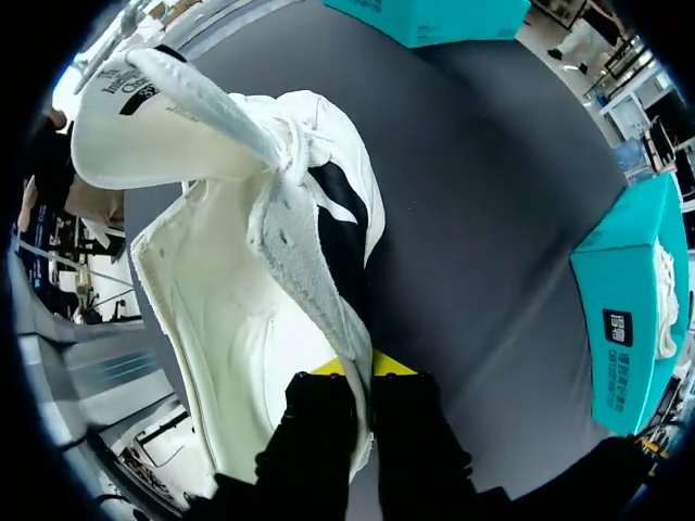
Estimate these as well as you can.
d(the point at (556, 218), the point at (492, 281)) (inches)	5.4
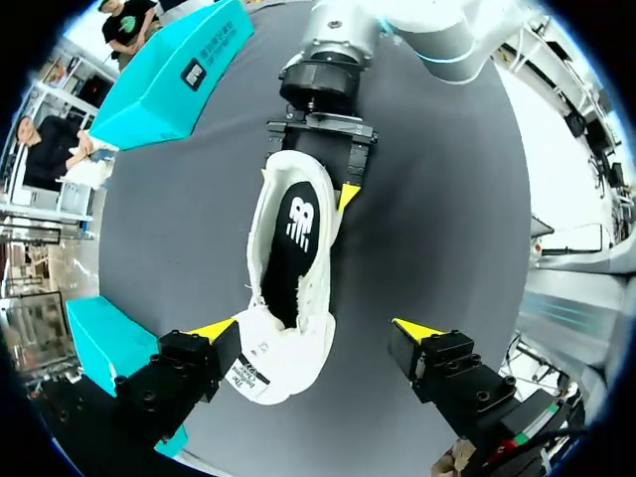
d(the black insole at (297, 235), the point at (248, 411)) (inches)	13.3
